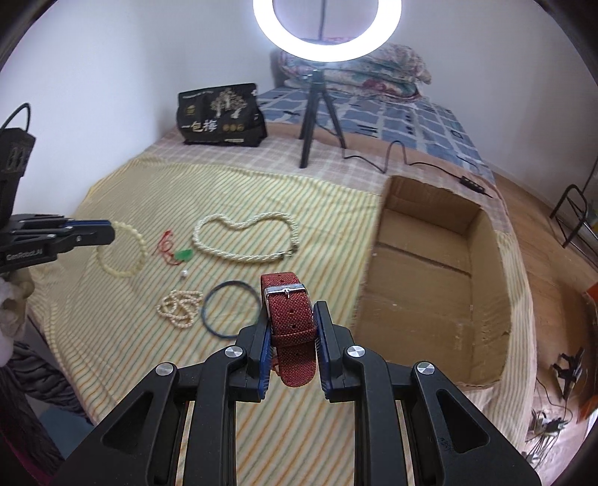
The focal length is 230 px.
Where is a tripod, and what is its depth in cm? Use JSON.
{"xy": [318, 85], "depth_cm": 35.2}
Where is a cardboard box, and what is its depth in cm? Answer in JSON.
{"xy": [434, 297], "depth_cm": 23.5}
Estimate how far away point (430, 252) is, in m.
0.276
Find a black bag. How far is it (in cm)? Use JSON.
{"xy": [223, 115], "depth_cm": 45.3}
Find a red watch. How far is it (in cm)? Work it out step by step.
Location: (285, 294)
Edge pixels: (271, 332), (314, 324)
Span in pixels = √((314 − 271)² + (332 − 324)²) = 44 px
True span ≈ 1.9 cm
Distance from the camera = focal length × true span / span in pixels = 230 × 1.9 / 44 = 9.9 cm
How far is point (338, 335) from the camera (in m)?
0.090
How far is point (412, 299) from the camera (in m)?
0.235
